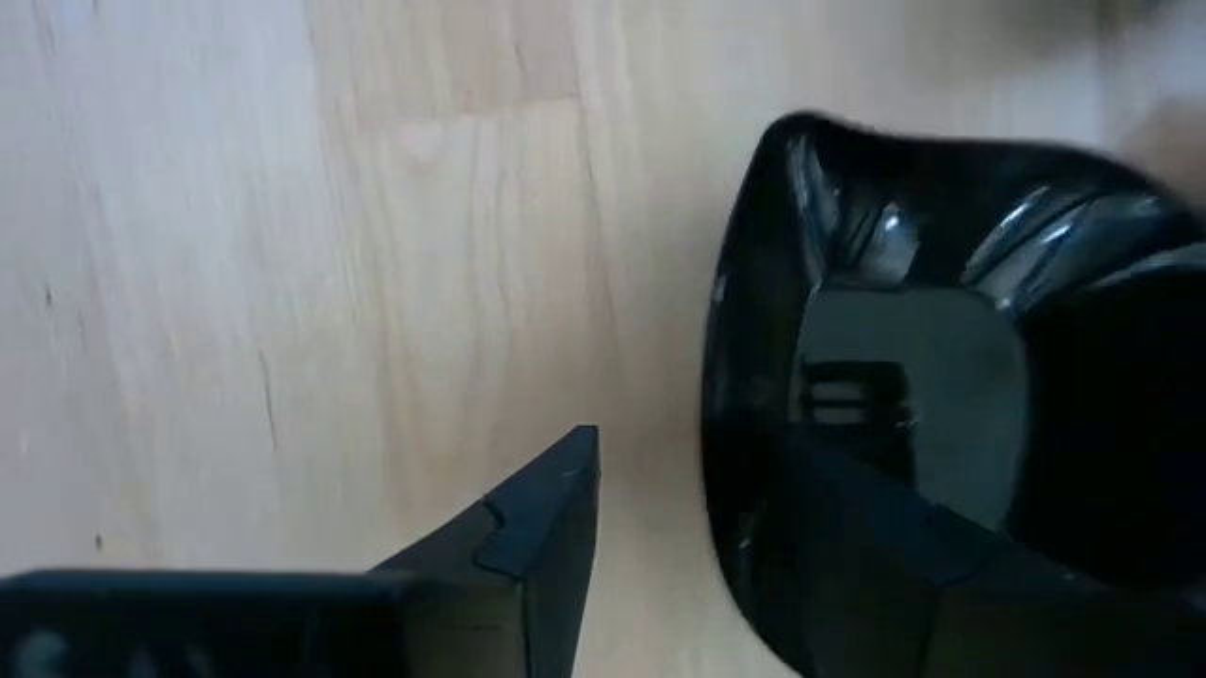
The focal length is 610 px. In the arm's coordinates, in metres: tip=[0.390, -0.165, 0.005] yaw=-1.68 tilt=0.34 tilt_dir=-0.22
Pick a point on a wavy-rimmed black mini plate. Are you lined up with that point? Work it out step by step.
Wavy-rimmed black mini plate: pixel (956, 356)
Spot straight below the gripper: (661, 446)
Offset right in the image ≈ 0.049 m
Offset up in the image ≈ 0.016 m
Image right, in the arm's axes = (cos(yaw), sin(yaw)) = (cos(-1.68), sin(-1.68)) = (-0.109, -0.994)
Image up, in the arm's axes = (-sin(yaw), cos(yaw)) = (0.994, -0.109)
Move = offset right * image right + offset up * image up = 0.049 * (-0.109, -0.994) + 0.016 * (0.994, -0.109) = (0.011, -0.050) m
Target = tip + move = (0.390, -0.165) + (0.011, -0.050) = (0.401, -0.215) m
Length of the move = sqrt(0.011^2 + (-0.050)^2) = 0.051 m
Lined up (within 0.02 m)? 0.051 >= 0.02, so no
